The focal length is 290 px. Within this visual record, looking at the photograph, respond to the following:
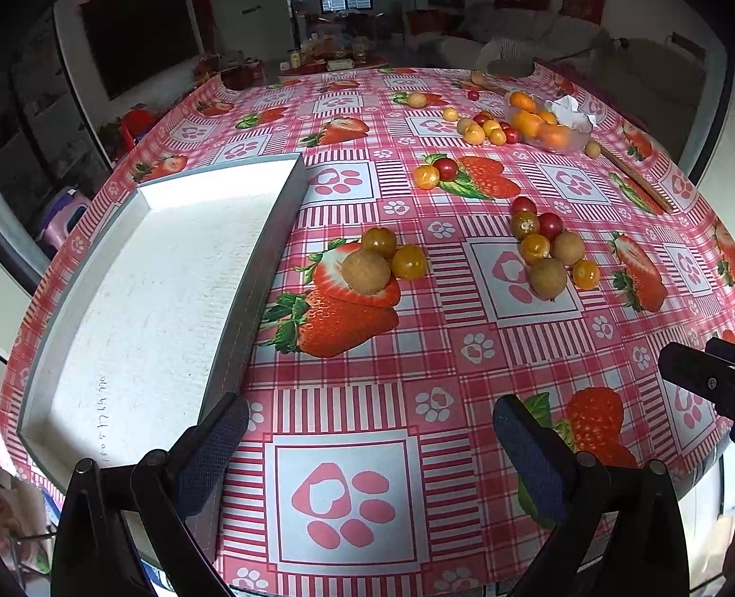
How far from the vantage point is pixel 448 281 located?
7.06 inches

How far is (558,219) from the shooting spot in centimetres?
18.1

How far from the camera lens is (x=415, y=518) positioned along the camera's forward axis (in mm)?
105

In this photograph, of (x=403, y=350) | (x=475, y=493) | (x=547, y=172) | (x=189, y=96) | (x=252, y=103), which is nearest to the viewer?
(x=475, y=493)

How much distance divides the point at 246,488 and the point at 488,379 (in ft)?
0.45

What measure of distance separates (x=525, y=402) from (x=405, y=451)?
6.8 centimetres

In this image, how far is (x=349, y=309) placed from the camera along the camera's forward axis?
0.17 meters

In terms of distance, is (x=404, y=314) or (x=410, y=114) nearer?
(x=404, y=314)

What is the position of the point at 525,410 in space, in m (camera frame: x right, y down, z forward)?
(0.054, 0.038, 0.085)

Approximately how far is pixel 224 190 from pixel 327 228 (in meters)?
0.13

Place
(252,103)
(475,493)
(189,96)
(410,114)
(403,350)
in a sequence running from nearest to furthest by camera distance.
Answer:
(475,493) < (403,350) < (410,114) < (189,96) < (252,103)

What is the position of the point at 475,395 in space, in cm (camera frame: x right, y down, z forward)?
(5.5, 4.9, 13.8)

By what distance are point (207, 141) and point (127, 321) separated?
12.98 inches

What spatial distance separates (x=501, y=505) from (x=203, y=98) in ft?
2.38

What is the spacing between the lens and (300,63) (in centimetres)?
140.8

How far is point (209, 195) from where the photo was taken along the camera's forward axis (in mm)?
254

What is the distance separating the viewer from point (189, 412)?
0.14m

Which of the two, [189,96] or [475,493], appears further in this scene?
[189,96]

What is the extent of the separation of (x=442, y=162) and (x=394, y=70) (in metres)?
0.49

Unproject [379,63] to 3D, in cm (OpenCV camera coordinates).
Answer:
(7.3, -147.7, 141.2)

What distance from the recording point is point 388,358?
0.15 meters

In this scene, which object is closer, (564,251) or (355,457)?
(355,457)

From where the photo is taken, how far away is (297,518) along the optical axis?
107 mm
